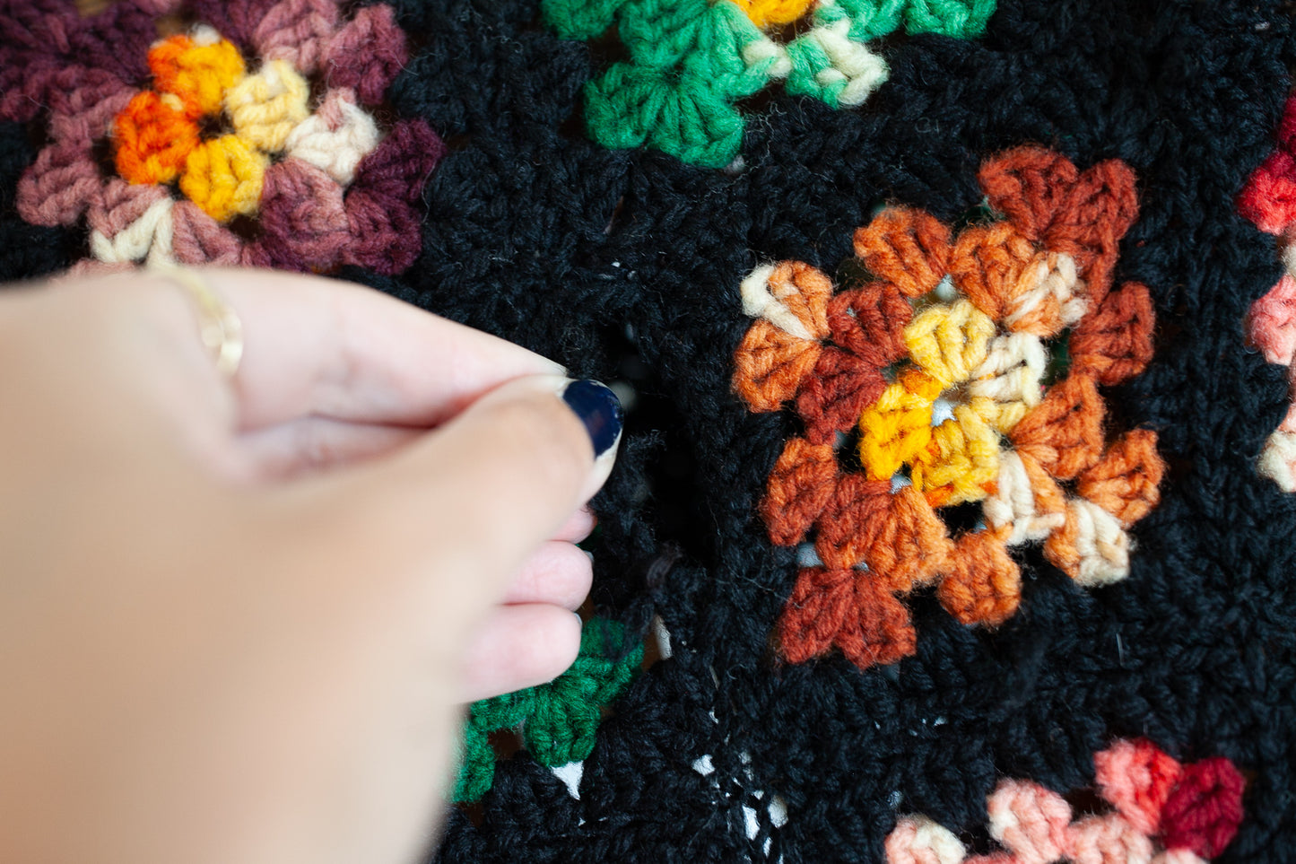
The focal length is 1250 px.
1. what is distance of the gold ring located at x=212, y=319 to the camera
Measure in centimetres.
17.0 cm
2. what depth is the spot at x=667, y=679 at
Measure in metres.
0.215 m
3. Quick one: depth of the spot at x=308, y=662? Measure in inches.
5.5 in
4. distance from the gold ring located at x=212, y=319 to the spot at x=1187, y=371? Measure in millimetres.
147 mm
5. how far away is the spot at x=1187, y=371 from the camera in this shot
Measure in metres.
0.196 m
